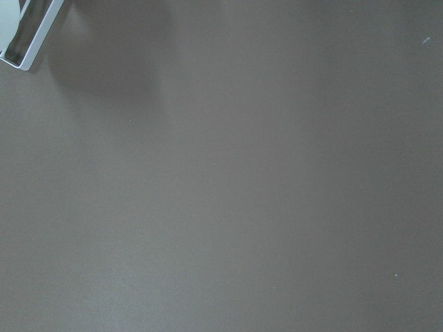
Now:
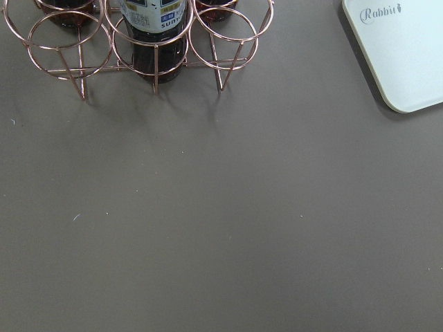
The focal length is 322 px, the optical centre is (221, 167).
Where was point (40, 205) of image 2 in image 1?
[387, 25]
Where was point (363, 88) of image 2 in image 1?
out of view
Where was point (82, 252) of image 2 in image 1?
[429, 80]
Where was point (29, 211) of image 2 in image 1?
[375, 31]
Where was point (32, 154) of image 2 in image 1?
out of view
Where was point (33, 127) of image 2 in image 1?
out of view
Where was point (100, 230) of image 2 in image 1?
out of view
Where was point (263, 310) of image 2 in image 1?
out of view
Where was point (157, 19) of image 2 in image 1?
out of view
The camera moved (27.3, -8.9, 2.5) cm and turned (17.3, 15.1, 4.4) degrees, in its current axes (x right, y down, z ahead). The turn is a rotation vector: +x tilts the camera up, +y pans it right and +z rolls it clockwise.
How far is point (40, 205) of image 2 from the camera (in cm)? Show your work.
Match in image 1: (387, 25)
Lens distortion: small
With the camera's turn undone = (387, 25) rotated by (-17.3, -15.1, -4.4) degrees = (276, 130)
Disparity in x = 276 - 40 = 236 px
Pixels from centre = 276 - 221 = 55 px
Depth = (focal length * move right - pixels from centre * move ahead) / disparity = (322 * 27.3 - 55 * 2.5) / 236 = (8790.6 - 137.5) / 236 = 8653.1 / 236 = 36.7 cm
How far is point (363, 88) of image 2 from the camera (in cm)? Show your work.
Match in image 1: out of view, so can't triangulate
Depth ~ 48.9 cm
